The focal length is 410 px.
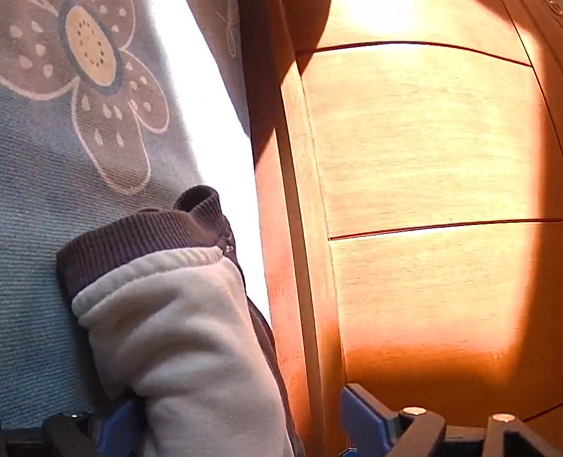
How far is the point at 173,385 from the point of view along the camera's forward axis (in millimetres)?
121

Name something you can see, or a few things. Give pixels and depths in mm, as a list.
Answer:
- garment [196, 340]: 123 mm
- printed flower [91, 47]: 184 mm
- ribbed dark brown cuff [140, 236]: 127 mm

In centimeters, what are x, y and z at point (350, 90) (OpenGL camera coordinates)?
(9.2, 18.4, -52.1)

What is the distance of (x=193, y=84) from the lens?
32.8cm

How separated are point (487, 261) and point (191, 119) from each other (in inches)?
15.09

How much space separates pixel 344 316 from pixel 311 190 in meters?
0.15

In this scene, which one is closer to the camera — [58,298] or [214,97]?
[58,298]

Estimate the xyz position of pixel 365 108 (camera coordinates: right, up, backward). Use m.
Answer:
(0.110, 0.157, -0.515)

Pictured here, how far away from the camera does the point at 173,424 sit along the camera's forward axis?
0.12m

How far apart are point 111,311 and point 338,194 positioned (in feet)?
1.33

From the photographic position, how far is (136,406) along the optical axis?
121 millimetres

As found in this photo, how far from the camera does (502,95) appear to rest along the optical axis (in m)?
0.53

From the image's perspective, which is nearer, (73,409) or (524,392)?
(73,409)

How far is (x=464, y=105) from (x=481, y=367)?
34.4 centimetres

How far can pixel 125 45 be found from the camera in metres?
0.22

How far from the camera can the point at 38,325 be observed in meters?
0.12

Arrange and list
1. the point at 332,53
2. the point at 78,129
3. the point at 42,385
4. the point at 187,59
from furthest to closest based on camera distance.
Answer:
the point at 332,53
the point at 187,59
the point at 78,129
the point at 42,385

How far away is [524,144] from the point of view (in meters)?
0.52
